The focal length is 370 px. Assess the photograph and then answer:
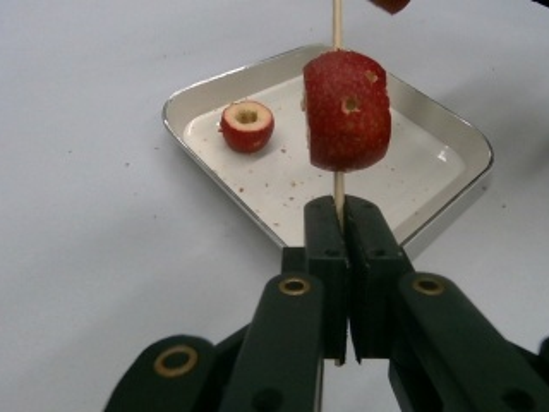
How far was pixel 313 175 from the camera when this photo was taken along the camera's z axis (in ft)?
0.673

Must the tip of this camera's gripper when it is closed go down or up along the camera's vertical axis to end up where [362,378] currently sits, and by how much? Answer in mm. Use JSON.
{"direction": "down", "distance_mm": 59}

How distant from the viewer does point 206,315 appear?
0.507 ft

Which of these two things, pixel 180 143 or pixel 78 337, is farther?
pixel 180 143

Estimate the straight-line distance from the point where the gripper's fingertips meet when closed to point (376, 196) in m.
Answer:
0.095

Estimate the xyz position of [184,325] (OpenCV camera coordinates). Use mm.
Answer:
(-36, 48, 151)

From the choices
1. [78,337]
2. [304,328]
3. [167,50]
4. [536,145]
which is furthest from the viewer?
[167,50]

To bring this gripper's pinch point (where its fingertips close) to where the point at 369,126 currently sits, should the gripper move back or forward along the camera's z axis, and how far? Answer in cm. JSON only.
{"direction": "back", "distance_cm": 3.7}

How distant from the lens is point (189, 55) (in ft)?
0.908

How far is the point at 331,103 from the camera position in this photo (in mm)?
75

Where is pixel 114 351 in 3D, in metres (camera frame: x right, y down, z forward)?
(-0.060, 0.055, 0.144)

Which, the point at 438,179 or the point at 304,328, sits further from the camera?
the point at 438,179

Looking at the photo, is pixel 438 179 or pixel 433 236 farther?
pixel 438 179

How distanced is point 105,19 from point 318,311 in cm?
32.1

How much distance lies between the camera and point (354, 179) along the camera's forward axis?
206mm

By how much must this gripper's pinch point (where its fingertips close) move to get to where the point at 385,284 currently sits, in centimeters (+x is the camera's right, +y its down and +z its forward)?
(0.5, 0.8, -4.1)

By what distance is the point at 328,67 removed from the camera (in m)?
0.077

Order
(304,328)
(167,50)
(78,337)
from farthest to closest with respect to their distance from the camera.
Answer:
1. (167,50)
2. (78,337)
3. (304,328)

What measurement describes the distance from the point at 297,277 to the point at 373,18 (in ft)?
1.145

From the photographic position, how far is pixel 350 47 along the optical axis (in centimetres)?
30.9

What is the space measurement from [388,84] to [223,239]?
160 mm

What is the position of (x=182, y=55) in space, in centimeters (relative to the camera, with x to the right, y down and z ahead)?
(-6.7, -11.0, 27.6)

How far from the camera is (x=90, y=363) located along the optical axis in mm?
140

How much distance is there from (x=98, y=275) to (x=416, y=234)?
14.0 cm

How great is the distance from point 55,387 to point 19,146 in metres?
0.133

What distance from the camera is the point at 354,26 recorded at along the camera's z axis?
33.4 centimetres

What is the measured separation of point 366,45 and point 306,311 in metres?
0.303
